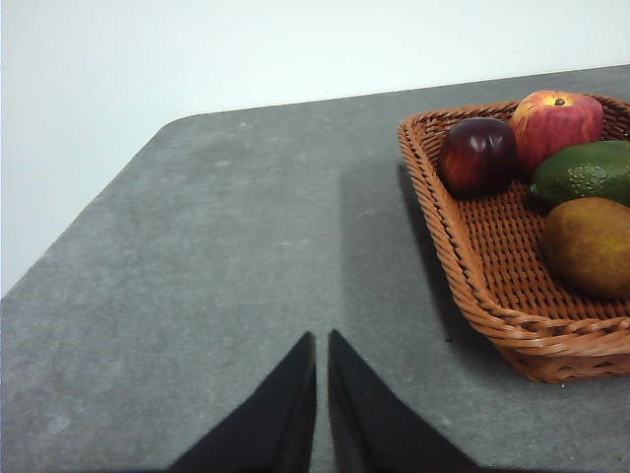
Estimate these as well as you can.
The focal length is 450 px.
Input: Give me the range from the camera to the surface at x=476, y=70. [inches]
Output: 26.9 inches.
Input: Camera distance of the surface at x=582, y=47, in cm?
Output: 66.6 centimeters, roughly.
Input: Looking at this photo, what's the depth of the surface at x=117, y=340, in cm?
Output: It's 30.3 centimeters away.
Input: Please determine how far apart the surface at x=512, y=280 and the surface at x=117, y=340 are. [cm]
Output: Somewhere around 26.5 centimeters.
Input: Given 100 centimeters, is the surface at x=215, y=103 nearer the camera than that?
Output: yes
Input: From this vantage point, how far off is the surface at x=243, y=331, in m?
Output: That's 0.295 meters.
